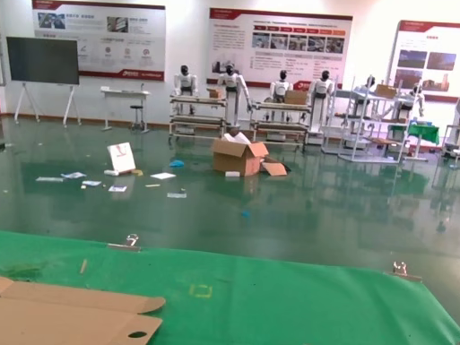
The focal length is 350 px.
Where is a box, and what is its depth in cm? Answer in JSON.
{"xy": [231, 156], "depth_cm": 435.0}
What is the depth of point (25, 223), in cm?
275.9
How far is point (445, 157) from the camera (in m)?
5.834
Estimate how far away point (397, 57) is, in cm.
505.0
